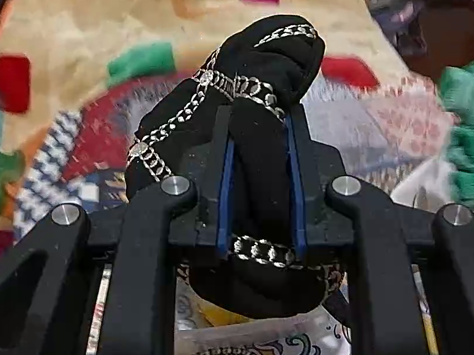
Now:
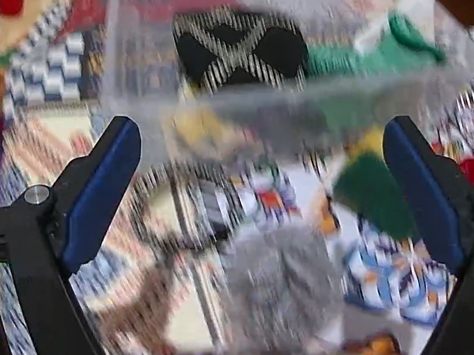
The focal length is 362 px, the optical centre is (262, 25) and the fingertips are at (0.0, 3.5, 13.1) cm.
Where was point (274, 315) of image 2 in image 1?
out of view
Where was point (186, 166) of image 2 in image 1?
[218, 345]
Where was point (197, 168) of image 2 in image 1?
[229, 345]
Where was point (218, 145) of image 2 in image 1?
[249, 327]
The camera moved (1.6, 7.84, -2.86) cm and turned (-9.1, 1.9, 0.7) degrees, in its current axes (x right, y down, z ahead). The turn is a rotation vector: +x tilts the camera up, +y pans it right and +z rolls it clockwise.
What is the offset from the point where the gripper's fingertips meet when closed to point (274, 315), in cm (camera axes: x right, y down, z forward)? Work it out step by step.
In image 1: out of view, so can't triangulate
Estimated depth ≈ 13.9 cm
Right of the camera ≈ 0.6 cm
Down from the camera ≈ 14.7 cm
Offset = (right, down, depth) - fingertips = (0.6, 14.7, 13.9) - (0.0, 3.5, 13.1) = (0.6, 11.2, 0.8) cm
Would closing now pinch that exact spot? no
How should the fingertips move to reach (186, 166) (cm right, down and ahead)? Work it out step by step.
In image 1: (218, 345)
Lens distortion: too large to triangulate
Estimated depth ≈ 20.2 cm
Right of the camera ≈ -4.5 cm
Down from the camera ≈ 8.4 cm
Offset = (right, down, depth) - fingertips = (-4.5, 8.4, 20.2) - (0.0, 3.5, 13.1) = (-4.5, 4.9, 7.1) cm
Would closing now pinch that exact spot? no
